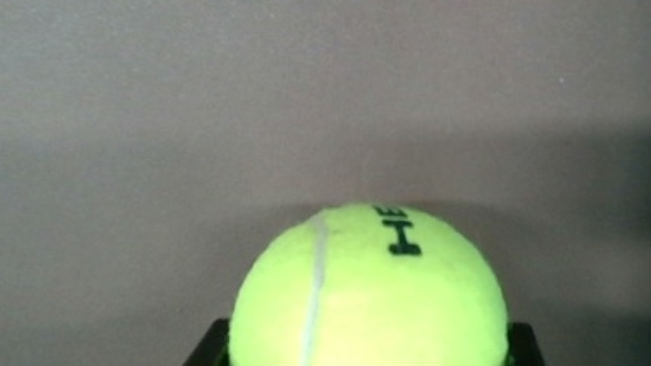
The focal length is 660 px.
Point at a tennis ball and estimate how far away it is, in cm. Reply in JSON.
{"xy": [368, 333], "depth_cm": 12.3}
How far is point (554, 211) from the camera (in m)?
0.179
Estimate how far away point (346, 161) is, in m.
0.177
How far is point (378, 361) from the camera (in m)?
0.122
